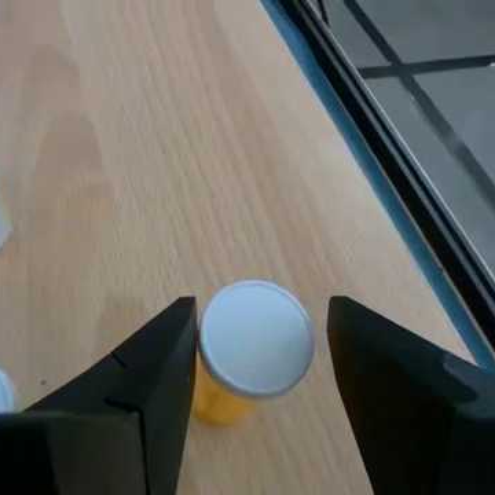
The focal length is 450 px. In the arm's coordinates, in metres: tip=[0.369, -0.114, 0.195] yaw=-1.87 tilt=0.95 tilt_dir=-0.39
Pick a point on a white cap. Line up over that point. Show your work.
White cap: pixel (256, 341)
Spot straight below the gripper: (274, 318)
Offset right in the picture ≈ -0.007 m
Offset up in the picture ≈ -0.009 m
Picture right, in the arm's axes = (cos(yaw), sin(yaw)) = (cos(-1.87), sin(-1.87)) = (-0.295, -0.956)
Picture up, in the arm's axes = (-sin(yaw), cos(yaw)) = (0.956, -0.295)
Move = offset right × picture right + offset up × picture up = -0.007 × (-0.295, -0.956) + (-0.009) × (0.956, -0.295) = (-0.007, 0.009) m
Goal = tip + move = (0.369, -0.114) + (-0.007, 0.009) = (0.362, -0.105) m
Length of the move = √((-0.007)² + 0.009²) = 0.011 m
Lined up already (within 0.02 m)? 0.011 < 0.02, so yes
